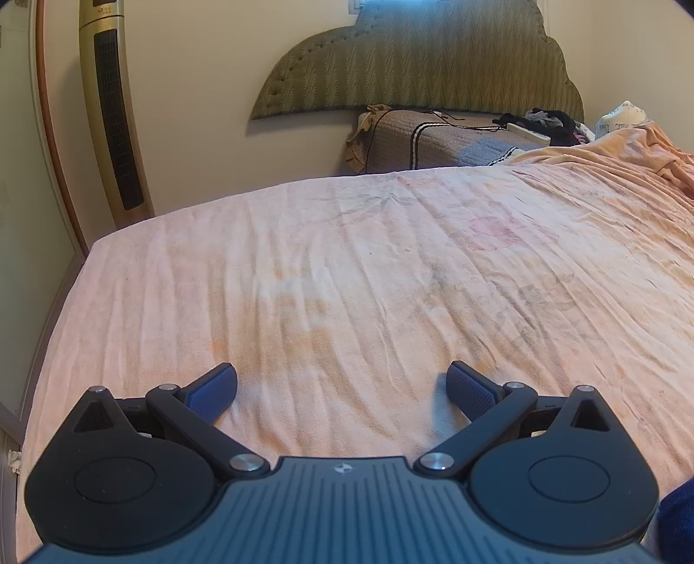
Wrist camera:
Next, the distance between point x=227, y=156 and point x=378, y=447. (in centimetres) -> 112.0
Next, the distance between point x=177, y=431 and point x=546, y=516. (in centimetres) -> 8.4
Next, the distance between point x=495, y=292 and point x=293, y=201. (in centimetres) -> 19.2
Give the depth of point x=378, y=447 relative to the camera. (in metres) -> 0.111
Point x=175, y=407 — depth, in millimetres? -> 78
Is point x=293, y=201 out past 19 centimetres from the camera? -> yes
